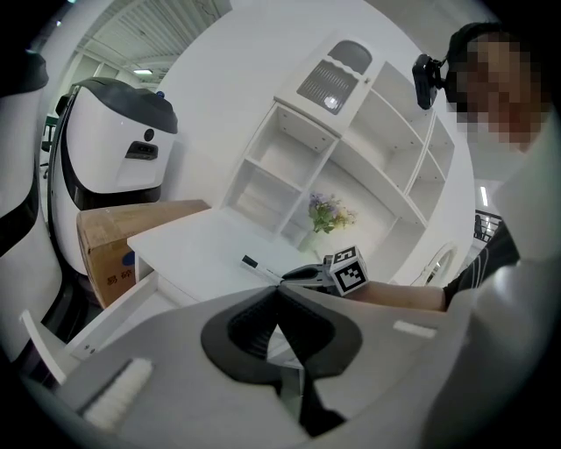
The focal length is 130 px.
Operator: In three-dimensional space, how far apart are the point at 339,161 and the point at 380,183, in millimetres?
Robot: ~237 mm
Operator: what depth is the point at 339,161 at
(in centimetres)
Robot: 62.7 cm from the camera.
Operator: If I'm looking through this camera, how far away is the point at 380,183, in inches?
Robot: I'd say 20.9 in.
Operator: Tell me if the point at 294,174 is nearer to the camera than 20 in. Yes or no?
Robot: no
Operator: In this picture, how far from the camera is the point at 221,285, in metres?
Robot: Approximately 0.239 m.
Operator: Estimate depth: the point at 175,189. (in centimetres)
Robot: Approximately 75.6 cm.
